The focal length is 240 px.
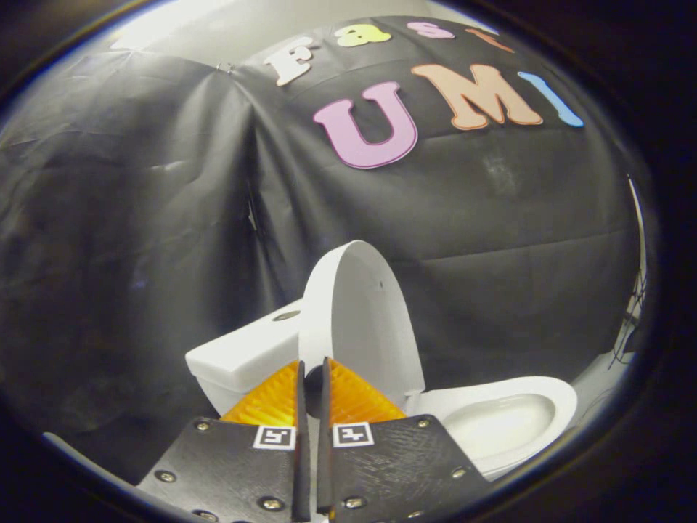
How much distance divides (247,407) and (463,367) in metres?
0.801

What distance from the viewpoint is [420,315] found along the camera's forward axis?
0.709 meters

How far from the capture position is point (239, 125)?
27.53 inches

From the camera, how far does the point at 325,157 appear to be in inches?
30.22

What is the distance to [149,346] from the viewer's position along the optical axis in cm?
38.1

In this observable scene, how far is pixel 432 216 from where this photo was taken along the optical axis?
65.2cm

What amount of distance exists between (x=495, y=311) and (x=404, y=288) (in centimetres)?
30.3

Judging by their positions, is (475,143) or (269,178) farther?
(269,178)

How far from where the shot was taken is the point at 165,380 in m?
0.379

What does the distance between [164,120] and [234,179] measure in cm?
38.3

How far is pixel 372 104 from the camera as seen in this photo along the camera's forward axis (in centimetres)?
63.4

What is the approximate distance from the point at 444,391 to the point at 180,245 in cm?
77.5

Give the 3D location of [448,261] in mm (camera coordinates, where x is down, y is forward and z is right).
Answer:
(-1, 649, 290)

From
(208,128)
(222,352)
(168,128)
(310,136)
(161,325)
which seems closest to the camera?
(222,352)

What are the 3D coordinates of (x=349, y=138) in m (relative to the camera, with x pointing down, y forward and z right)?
(-0.481, 0.714, 0.019)

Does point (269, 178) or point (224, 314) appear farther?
point (269, 178)

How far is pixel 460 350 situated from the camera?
2.165 ft

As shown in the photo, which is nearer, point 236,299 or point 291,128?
point 236,299

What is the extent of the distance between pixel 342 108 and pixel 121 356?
3.550 feet

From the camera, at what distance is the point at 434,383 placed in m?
0.714

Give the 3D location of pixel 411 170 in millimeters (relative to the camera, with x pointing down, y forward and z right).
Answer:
(-312, 654, 196)

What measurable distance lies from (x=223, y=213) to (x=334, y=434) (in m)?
0.701

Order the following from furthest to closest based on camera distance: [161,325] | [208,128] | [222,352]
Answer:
1. [208,128]
2. [161,325]
3. [222,352]
